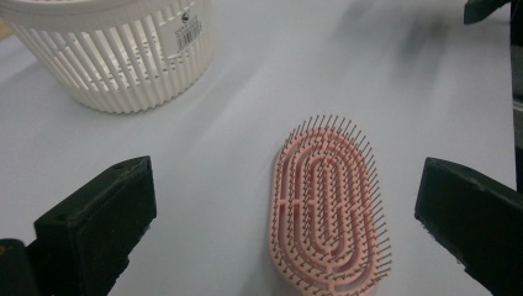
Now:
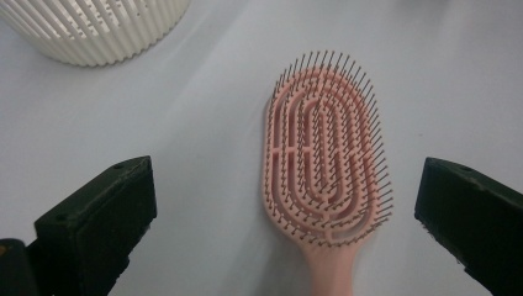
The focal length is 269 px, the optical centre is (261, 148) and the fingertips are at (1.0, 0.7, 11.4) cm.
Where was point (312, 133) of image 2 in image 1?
[317, 188]
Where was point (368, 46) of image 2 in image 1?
[367, 112]
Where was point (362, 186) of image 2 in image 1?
[362, 241]
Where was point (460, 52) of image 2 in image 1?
[450, 119]
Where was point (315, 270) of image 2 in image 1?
out of view
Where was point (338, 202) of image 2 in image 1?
[340, 255]
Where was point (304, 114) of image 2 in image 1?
[309, 169]
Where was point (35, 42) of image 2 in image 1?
[71, 90]
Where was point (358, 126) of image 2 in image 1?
[358, 183]
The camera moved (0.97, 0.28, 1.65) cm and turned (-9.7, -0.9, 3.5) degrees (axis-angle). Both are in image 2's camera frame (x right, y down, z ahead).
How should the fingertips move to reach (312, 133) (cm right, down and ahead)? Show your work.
In image 1: (317, 188)
Lens distortion: small, but the parallax is too slight for a reliable depth
Depth by eye ~ 17.5 cm
Right of the camera = (x - centre x) * depth / focal length = (312 - 261) * 17.5 / 269 = 3.3 cm
Down from the camera = (y - centre y) * depth / focal length = (133 - 148) * 17.5 / 269 = -1.0 cm
From the fingertips = (right, down, depth) - fingertips = (3.3, -1.0, 17.5) - (1.0, 0.7, 11.4) = (2.3, -1.7, 6.1) cm
Is that point where the fingertips would close? no
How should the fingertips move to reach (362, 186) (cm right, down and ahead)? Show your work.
In image 1: (362, 241)
Lens distortion: small
With the camera's turn undone = (362, 241) rotated by (9.7, 0.9, -3.5) degrees = (367, 187)
Disparity in x = 367 - 362 = 5 px, too small to triangulate
Depth by eye ~ 16.3 cm
Right of the camera = (x - centre x) * depth / focal length = (362 - 261) * 16.3 / 269 = 6.1 cm
Down from the camera = (y - centre y) * depth / focal length = (186 - 148) * 16.3 / 269 = 2.3 cm
From the fingertips = (right, down, depth) - fingertips = (6.1, 2.3, 16.3) - (1.0, 0.7, 11.4) = (5.1, 1.6, 4.9) cm
Is that point where the fingertips would close? no
